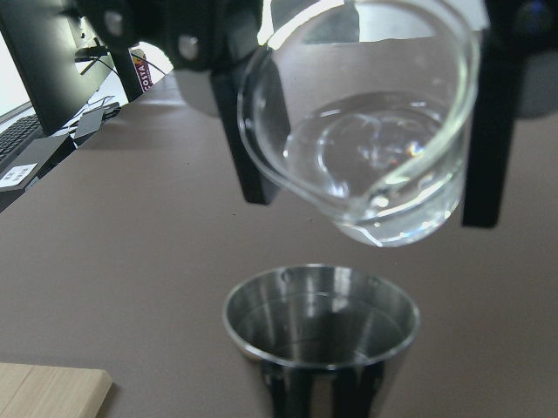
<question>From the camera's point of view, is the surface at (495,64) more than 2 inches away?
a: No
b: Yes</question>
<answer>b</answer>
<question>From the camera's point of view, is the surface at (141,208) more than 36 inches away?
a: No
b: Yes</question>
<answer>a</answer>
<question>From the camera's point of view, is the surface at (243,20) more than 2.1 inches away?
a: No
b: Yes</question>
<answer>b</answer>
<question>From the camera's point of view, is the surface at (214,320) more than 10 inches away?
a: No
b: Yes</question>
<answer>b</answer>
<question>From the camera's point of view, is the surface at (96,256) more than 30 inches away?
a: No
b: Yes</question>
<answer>a</answer>
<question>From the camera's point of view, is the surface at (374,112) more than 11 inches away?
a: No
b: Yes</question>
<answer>a</answer>
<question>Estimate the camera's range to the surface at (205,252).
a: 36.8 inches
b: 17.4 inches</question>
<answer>b</answer>
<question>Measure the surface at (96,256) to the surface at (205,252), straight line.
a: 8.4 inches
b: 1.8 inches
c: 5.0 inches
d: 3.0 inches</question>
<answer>c</answer>
